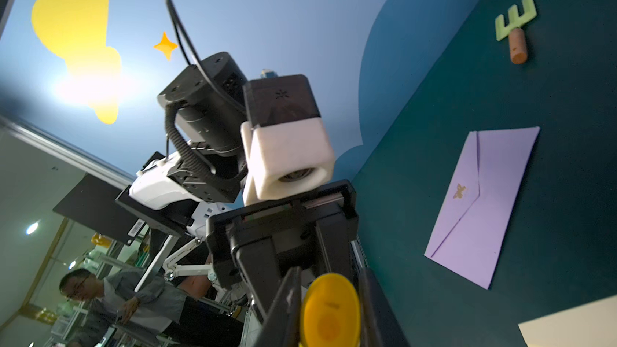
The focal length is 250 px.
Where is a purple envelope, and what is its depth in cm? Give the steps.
Pixel: (465, 242)
Endpoints: (456, 273), (501, 130)
Span in the image = √((501 - 456)² + (273 - 130)²) = 150 px
Physical span ≈ 22.1 cm
Distance = focal length × physical span / span in the image = 250 × 22.1 / 150 = 36.8 cm
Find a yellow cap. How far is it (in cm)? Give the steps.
Pixel: (331, 321)
Endpoints: (300, 321), (360, 321)
Span in the image = 360 - 300 = 60 px
Physical span ≈ 1.9 cm
Distance = focal length × physical span / span in the image = 250 × 1.9 / 60 = 7.9 cm
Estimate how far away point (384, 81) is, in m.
0.700
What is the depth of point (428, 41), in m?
0.677
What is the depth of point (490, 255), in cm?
31.7
